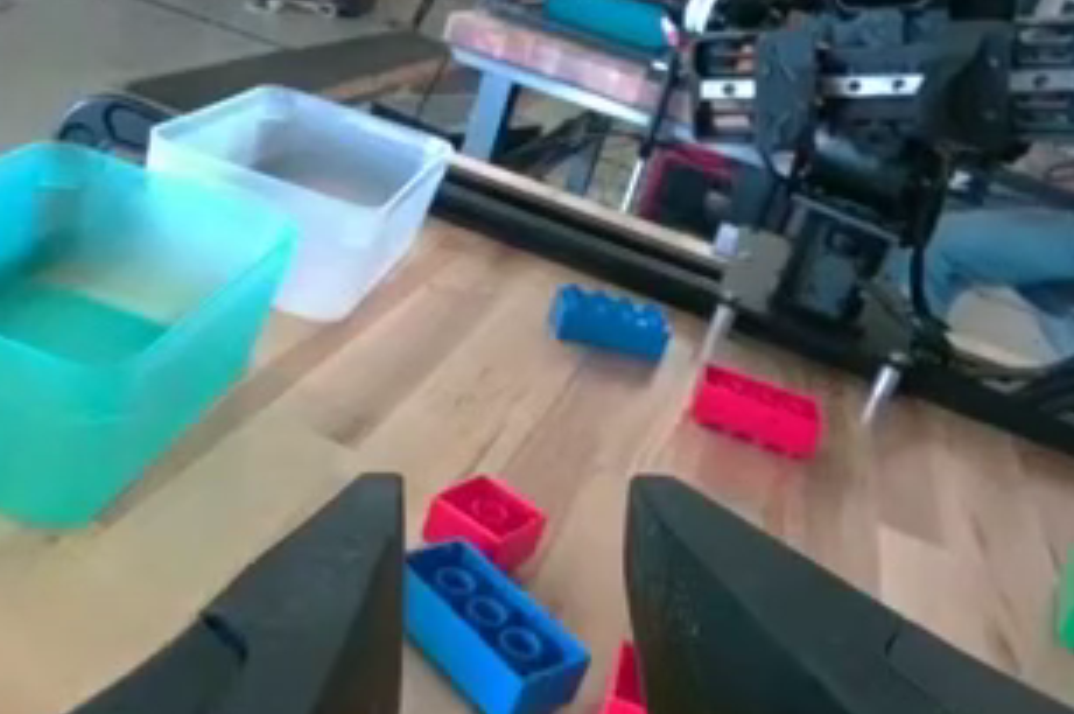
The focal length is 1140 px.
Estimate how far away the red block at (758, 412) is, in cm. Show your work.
Actual size: about 6.5 cm
Opposite edges: (698, 391), (820, 434)
Apparent size = sqrt((820 - 698)^2 + (434 - 391)^2) = 129 px
Depth = focal length * actual size / apparent size = 1140 * 6.5 / 129 = 57.4 cm
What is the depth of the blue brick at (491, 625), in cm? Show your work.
Actual size: about 3.5 cm
Opposite edges: (449, 673), (521, 592)
Apparent size = sqrt((521 - 449)^2 + (673 - 592)^2) = 108 px
Depth = focal length * actual size / apparent size = 1140 * 3.5 / 108 = 36.9 cm
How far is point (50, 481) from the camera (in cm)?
35.7
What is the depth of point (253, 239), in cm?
50.7
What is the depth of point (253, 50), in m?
5.03
